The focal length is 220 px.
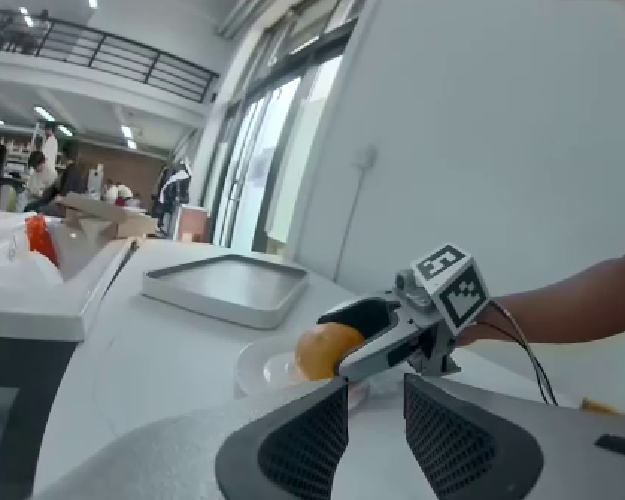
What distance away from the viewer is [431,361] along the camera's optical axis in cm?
22.8

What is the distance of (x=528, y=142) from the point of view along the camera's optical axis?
0.404 m

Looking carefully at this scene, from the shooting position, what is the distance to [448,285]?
188 mm

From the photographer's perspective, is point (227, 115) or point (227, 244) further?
point (227, 115)

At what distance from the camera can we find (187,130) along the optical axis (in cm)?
467.5

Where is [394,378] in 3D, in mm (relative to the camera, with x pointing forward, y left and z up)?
(269, -107, -179)

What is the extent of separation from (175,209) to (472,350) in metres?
3.985

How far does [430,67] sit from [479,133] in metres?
0.405

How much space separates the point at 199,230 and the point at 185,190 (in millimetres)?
825

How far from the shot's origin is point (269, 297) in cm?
47.6

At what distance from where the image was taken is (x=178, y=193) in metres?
3.475

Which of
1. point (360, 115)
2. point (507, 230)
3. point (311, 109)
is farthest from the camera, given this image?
point (311, 109)

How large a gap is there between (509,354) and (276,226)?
1.871 metres

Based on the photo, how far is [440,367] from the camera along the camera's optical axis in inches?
9.20

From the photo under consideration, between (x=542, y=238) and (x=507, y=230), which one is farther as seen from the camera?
(x=507, y=230)

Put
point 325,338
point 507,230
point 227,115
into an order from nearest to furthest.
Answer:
point 325,338 < point 507,230 < point 227,115

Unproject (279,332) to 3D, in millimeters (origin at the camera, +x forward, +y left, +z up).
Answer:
(359, 56, -132)

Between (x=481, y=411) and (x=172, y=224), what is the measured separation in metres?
3.988

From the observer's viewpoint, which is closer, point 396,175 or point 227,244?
point 396,175

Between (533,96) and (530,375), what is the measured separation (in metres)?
0.788

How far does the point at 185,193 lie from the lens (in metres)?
3.555

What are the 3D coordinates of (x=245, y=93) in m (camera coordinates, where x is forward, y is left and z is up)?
(3.237, 1.142, 2.427)

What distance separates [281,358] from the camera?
28.3 centimetres
